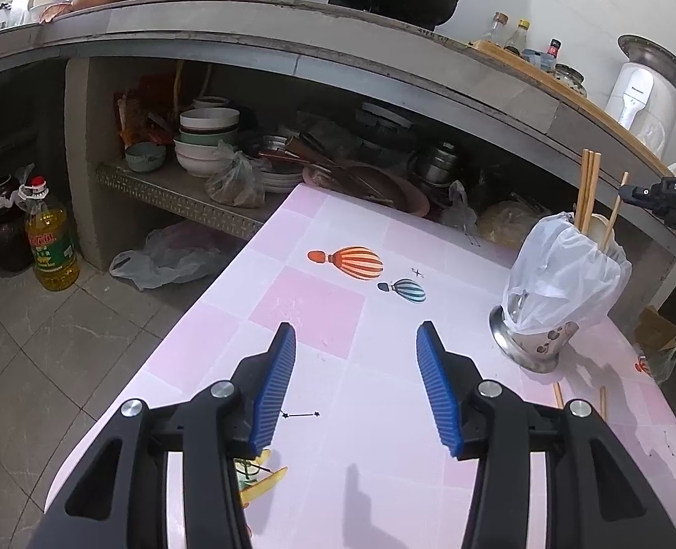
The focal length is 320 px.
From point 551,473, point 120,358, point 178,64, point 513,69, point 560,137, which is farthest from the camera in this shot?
point 178,64

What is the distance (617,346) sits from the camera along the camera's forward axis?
0.403 meters

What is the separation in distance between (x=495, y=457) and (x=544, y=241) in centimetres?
30.0

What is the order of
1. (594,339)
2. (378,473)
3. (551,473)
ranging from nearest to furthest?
(551,473) → (378,473) → (594,339)

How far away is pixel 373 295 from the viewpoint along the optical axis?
36.0cm

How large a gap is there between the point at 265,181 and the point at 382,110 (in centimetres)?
35.9

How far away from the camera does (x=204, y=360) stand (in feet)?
0.785

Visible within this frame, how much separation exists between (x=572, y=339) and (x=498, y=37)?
0.814 m

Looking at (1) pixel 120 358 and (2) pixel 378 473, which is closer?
(2) pixel 378 473

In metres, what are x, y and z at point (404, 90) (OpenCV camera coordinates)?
(0.091, -0.258, 0.384)

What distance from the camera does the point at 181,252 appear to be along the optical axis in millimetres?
928

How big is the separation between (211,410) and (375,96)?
0.456 metres

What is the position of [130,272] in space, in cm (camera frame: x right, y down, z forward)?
(-64.4, 0.6, 83.1)

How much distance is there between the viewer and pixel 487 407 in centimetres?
7.0

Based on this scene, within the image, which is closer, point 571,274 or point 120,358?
point 571,274

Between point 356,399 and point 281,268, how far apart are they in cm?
17.1

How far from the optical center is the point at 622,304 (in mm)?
495

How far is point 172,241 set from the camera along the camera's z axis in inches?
37.25

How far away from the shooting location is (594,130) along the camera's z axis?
0.305 metres

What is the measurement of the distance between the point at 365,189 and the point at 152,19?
0.547 meters

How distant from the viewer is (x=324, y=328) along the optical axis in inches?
12.01

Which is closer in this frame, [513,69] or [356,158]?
[513,69]

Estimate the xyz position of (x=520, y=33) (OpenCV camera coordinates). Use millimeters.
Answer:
(508, -674, 582)
